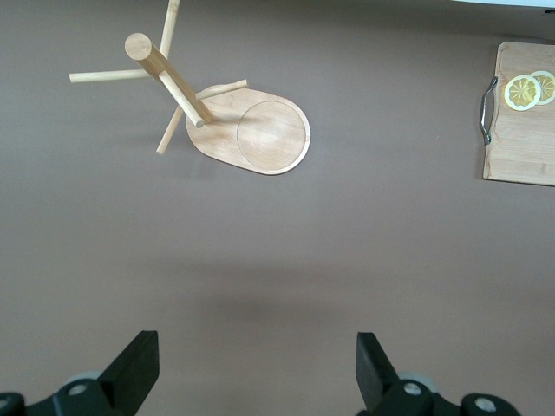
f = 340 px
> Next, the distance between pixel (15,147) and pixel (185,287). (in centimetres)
Around 38.6 centimetres.
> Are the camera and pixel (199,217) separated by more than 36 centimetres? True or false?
True.
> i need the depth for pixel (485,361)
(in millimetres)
Around 614 millimetres.
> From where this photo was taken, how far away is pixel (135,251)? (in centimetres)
Around 59.8 centimetres.
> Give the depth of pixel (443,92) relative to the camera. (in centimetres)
Around 58.7 centimetres.
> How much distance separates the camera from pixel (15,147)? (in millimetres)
Around 586 millimetres.
